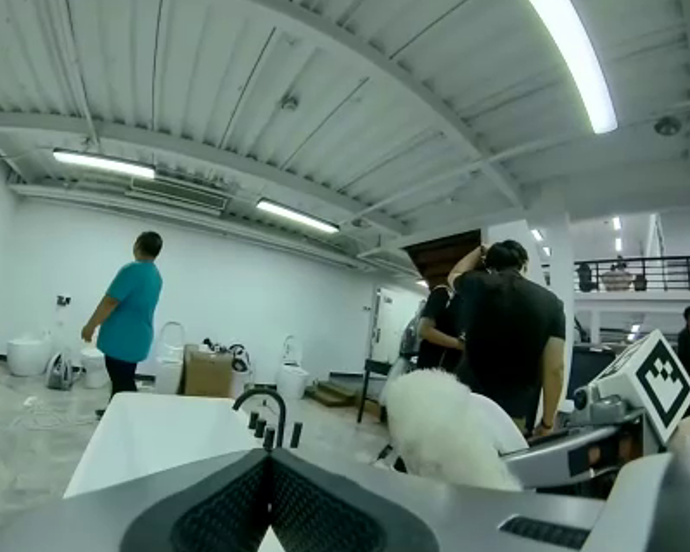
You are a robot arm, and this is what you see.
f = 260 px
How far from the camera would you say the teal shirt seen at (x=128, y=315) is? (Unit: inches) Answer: Approximately 54.2 in.
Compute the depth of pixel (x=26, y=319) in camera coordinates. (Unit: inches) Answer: 73.2 in.
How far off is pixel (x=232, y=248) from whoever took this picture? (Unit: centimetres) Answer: I'd estimate 397.2 cm.
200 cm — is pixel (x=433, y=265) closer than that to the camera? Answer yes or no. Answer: no
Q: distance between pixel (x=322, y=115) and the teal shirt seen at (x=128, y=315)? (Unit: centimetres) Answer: They're about 224.8 cm apart.
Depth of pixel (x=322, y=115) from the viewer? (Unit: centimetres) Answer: About 218.0 cm.
